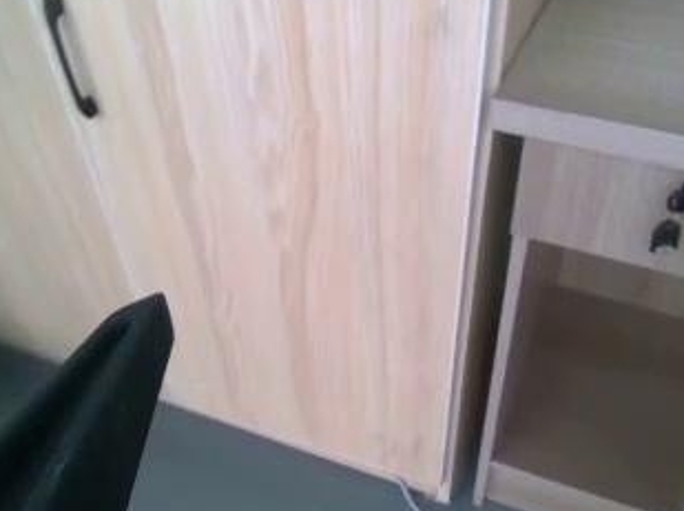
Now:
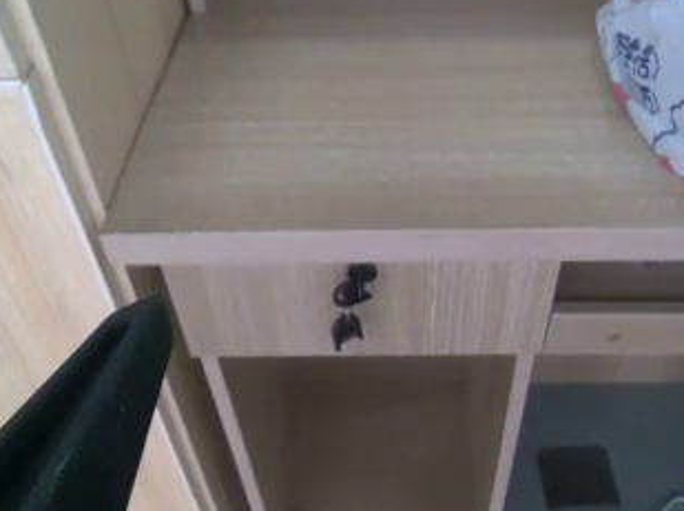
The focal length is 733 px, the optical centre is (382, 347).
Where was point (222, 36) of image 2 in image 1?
out of view
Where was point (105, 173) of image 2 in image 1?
[506, 54]
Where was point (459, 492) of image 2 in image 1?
[670, 460]
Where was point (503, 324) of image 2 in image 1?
out of view
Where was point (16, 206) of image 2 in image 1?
[440, 60]
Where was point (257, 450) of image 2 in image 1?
[514, 349]
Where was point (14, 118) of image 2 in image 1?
out of view
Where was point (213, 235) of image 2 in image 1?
[586, 120]
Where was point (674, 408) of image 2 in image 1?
out of view
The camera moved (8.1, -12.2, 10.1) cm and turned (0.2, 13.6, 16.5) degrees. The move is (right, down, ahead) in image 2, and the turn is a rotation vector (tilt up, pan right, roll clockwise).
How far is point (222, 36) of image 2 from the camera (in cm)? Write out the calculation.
In image 1: out of view, so can't triangulate
Estimated depth: about 66.9 cm
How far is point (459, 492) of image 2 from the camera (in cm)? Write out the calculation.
In image 1: (670, 460)
Lens distortion: small
With the camera's turn undone = (670, 460) rotated by (-0.2, -13.6, -16.5) degrees = (504, 398)
Shift in y = 398 - 492 = -94 px
Pixels from centre = 398 - 347 = 51 px
Depth = (focal length * move down - pixels from centre * move ahead) / shift = (733 * (-12.2) - 51 * 10.1) / (-94) = (-8942.6 - 515.1) / (-94) = -9457.7 / (-94) = 100.6 cm
